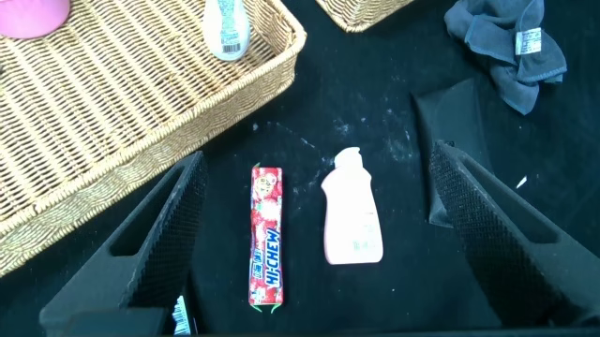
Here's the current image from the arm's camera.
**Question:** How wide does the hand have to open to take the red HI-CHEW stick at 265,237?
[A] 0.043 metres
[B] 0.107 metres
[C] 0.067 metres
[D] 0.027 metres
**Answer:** [D]

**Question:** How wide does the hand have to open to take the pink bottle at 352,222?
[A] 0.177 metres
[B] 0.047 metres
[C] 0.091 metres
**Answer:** [B]

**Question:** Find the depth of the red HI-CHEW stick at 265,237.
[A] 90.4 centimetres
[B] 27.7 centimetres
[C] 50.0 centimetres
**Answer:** [B]

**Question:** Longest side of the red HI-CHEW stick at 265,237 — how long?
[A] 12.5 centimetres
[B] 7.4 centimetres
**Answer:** [A]

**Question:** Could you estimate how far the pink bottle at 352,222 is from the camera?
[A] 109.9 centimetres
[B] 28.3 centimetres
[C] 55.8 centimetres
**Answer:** [B]

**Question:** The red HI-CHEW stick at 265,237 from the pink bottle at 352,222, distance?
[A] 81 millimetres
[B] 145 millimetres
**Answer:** [A]

